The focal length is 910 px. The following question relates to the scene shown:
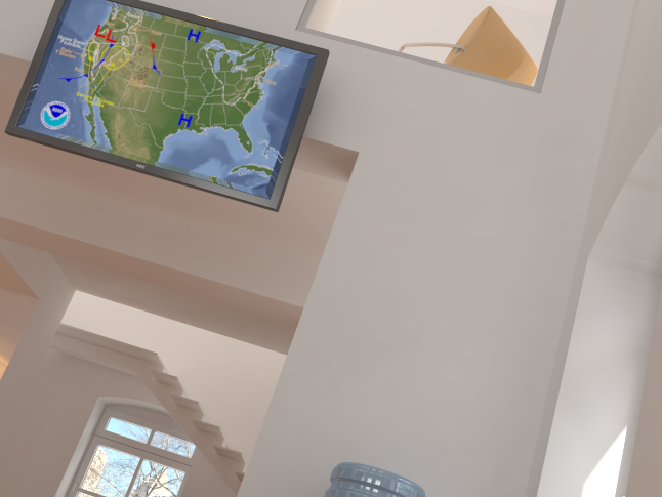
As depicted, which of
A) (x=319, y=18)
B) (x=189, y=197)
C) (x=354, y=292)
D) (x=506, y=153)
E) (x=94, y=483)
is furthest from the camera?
(x=94, y=483)

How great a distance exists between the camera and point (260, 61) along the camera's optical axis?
4.34 m

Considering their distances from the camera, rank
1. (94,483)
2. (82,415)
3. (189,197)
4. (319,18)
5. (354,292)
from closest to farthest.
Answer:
(354,292), (319,18), (189,197), (82,415), (94,483)

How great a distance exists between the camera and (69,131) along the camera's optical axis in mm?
4366

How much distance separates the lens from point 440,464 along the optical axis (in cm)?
379

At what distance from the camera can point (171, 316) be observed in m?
9.44

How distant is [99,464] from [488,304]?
938 cm

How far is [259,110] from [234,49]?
0.33 metres

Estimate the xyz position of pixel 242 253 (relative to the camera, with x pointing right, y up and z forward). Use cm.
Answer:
(-67, -4, 687)

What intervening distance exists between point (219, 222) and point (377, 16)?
2531 millimetres

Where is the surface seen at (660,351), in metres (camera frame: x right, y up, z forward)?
(0.80, -0.25, 2.20)

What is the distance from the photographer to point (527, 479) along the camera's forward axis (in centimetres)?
376

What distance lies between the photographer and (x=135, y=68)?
439 cm

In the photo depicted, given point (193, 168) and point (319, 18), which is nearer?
point (193, 168)

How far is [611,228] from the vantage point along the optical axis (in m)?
3.67

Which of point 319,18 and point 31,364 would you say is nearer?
point 319,18

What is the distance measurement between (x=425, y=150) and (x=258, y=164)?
2.68ft

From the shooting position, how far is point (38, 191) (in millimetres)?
7100

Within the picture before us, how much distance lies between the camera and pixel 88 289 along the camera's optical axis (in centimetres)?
952

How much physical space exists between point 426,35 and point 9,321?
5.74 meters

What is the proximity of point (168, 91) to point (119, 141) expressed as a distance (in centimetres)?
34

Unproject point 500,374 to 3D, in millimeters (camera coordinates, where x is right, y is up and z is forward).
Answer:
(735, -545, 3942)

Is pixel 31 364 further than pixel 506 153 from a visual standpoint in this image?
Yes
